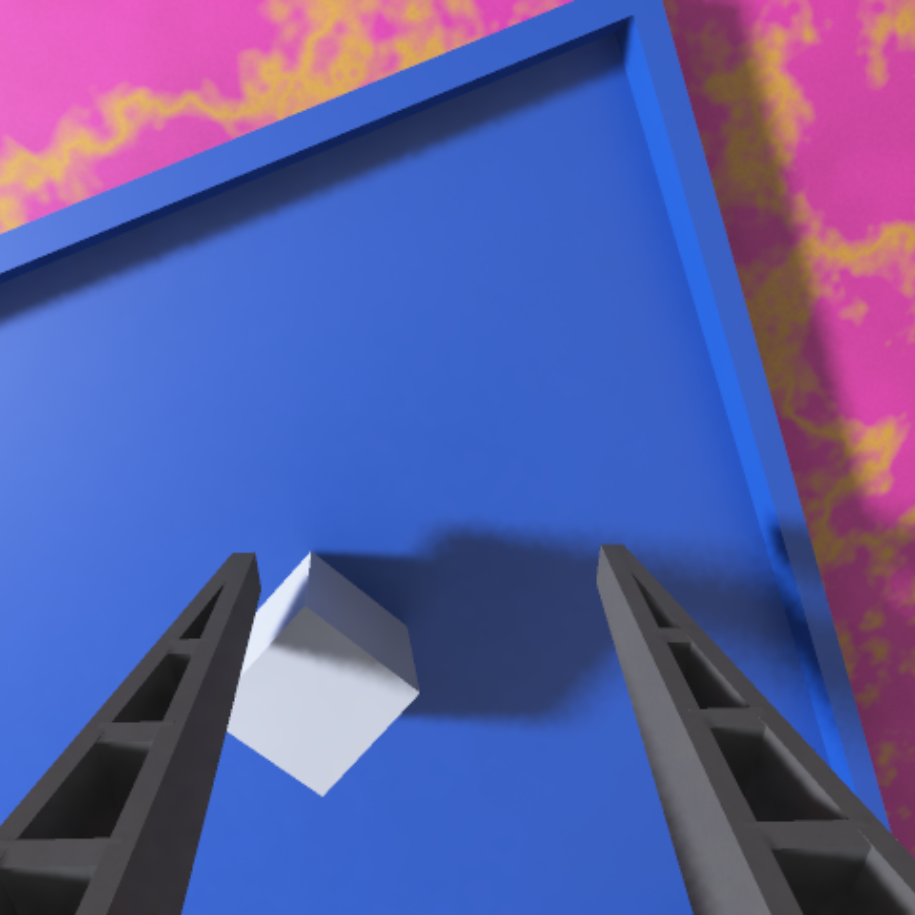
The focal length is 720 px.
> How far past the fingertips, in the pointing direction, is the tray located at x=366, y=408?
I'd say 31 mm.
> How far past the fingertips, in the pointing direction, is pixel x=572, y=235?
I'd say 45 mm.
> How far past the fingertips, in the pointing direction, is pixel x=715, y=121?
I'd say 58 mm.
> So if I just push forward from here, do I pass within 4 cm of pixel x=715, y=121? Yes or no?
no
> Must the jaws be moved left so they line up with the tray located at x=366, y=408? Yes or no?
yes
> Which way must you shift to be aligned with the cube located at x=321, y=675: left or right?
Left for the cube located at x=321, y=675.
